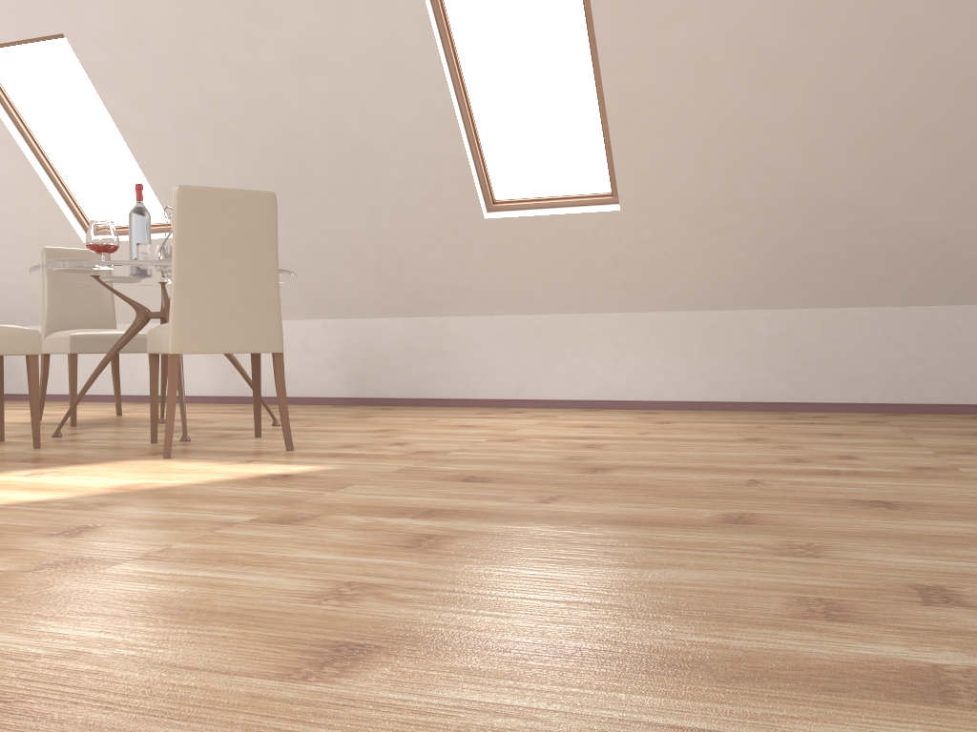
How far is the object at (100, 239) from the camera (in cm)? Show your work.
Opposite edges: (103, 220), (103, 260)
Physical span ≈ 17.3 cm
Apparent span = 260 - 220 = 40 px
Focal length ≈ 850 px
Distance from the camera = focal length · physical span / apparent span = 850 · 17.3 / 40 = 367.6 cm
